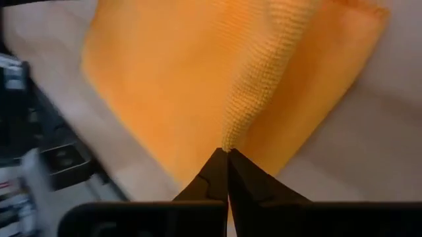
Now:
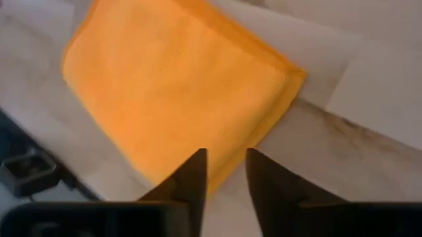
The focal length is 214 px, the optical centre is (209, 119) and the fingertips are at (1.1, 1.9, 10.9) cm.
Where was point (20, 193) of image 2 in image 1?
[55, 185]
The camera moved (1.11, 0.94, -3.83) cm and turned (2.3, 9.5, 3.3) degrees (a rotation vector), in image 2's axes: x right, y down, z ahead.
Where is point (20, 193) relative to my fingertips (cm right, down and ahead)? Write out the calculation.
In image 1: (55, 185)
Lens distortion: small
With the camera's turn undone = (55, 185) rotated by (-2.3, -9.5, -3.3) degrees = (-5, 217)
Shift in x = -5 - 20 = -25 px
Pixels from centre = -5 - 209 = -214 px
Depth = (focal length * move right - pixels from centre * move ahead) / shift = (214 * 1.11 - (-214) * (-3.83)) / (-25) = (237.54 - 819.62) / (-25) = -582.08 / (-25) = 23.3 cm
Right of the camera: about -20.8 cm
Down from the camera: about 8.1 cm
Offset = (right, down, depth) - fingertips = (-20.8, 8.1, 23.3) - (1.1, 1.9, 10.9) = (-21.9, 6.2, 12.4) cm
Between the fingers? no
